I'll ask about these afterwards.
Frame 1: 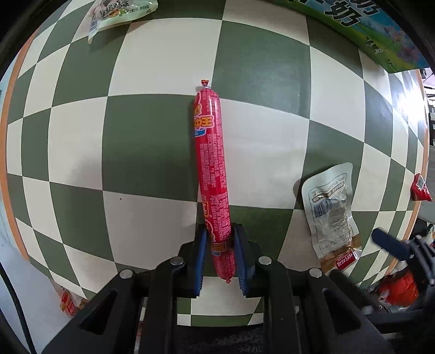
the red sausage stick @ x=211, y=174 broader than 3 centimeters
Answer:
No
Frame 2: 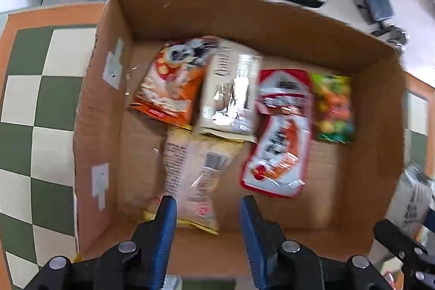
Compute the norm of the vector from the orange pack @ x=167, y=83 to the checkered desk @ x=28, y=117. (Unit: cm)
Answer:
21.4 centimeters
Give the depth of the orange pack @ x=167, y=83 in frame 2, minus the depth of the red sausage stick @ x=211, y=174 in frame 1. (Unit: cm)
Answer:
14.6 centimeters
